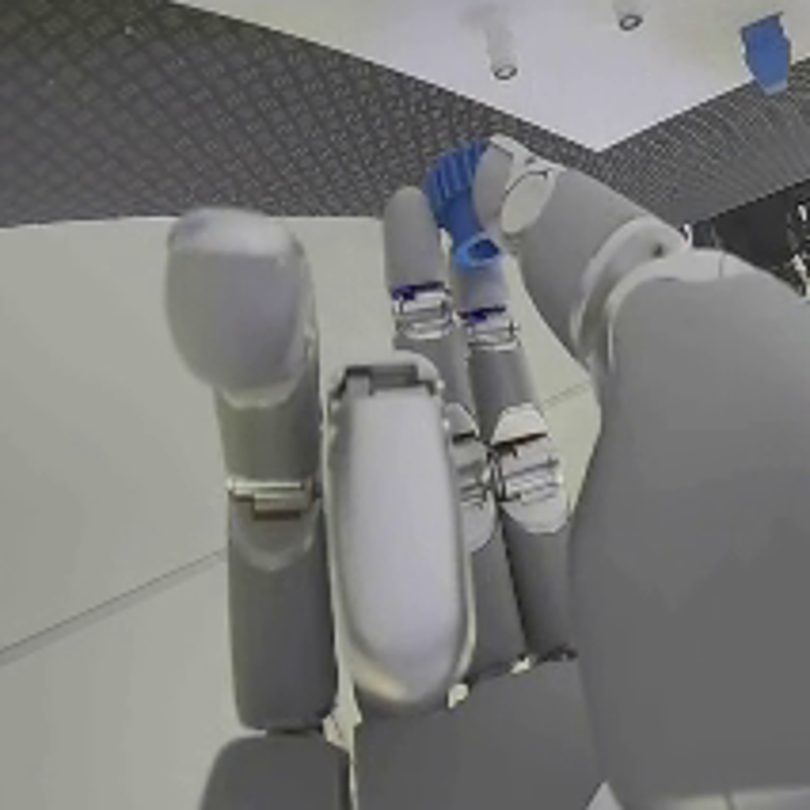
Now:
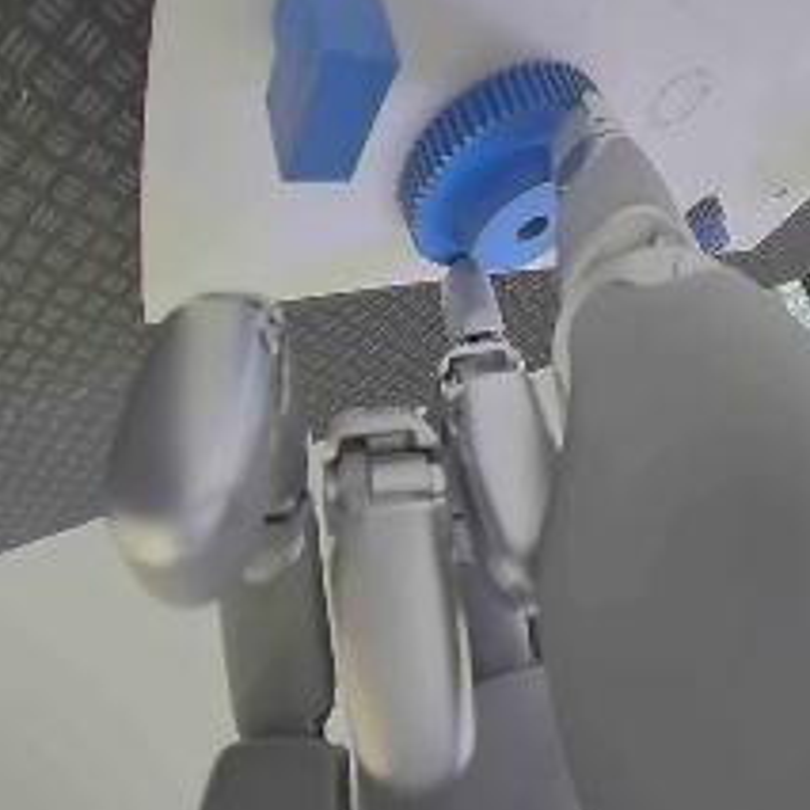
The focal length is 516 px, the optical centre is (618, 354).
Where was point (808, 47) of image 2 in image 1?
out of view
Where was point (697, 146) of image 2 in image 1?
out of view
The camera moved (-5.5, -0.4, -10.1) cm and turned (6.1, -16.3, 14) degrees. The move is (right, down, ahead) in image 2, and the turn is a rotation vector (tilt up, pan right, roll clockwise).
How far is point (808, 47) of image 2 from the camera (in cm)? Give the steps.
Same point in image 1: out of view, so can't triangulate
Depth by eye ≈ 17.1 cm
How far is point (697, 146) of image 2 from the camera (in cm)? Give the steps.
Same point in image 1: out of view, so can't triangulate
Depth by eye ≈ 19.7 cm
